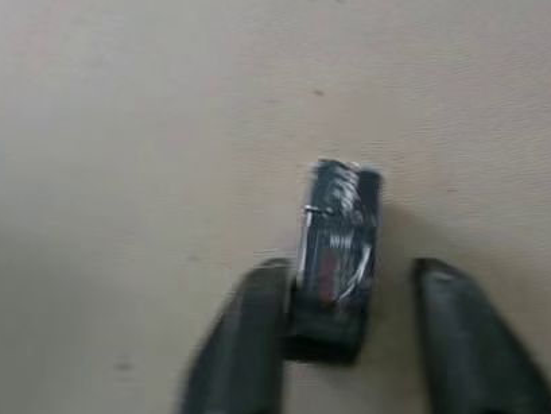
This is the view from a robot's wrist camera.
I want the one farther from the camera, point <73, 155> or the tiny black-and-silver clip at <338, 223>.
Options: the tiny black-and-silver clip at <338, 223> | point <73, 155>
point <73, 155>

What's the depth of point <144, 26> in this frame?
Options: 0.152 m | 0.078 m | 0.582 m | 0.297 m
0.152 m

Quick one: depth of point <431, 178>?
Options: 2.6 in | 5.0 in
5.0 in

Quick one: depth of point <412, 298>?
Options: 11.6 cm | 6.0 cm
11.6 cm

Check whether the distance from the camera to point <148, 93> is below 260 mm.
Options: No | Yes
Yes

